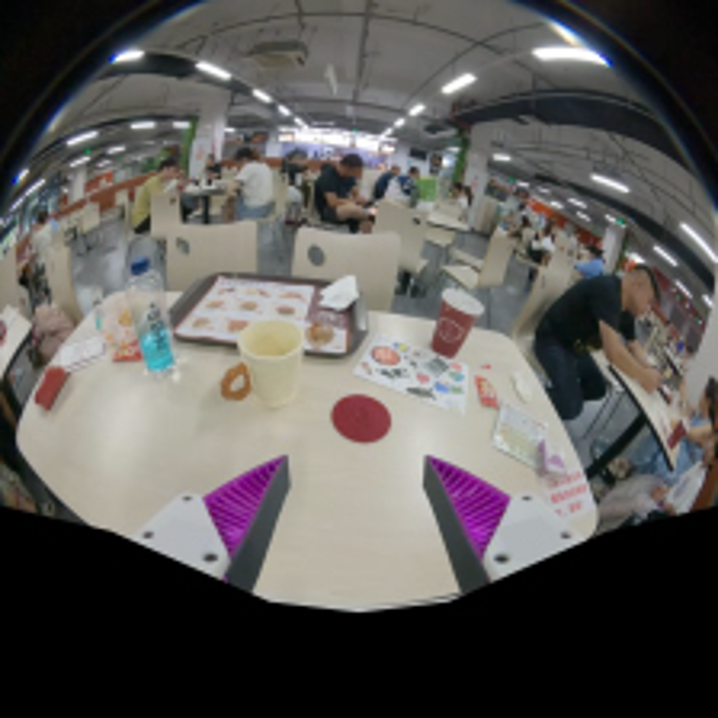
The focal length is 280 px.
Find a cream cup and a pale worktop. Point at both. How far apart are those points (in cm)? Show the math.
Cream cup: at (270, 360), depth ≈ 33.0 cm
Pale worktop: at (354, 546), depth ≈ 26.4 cm
Offset in the image plane ≈ 23.4 cm
Depth offset = 33.0 - 26.4 = 6.6 cm
Straight-line distance = √(offset in the image plane² + depth offset²) = √(23.4² + 6.6²) = 24.3 cm
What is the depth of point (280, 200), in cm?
258.5
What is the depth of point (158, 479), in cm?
26.2
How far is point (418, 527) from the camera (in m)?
0.293
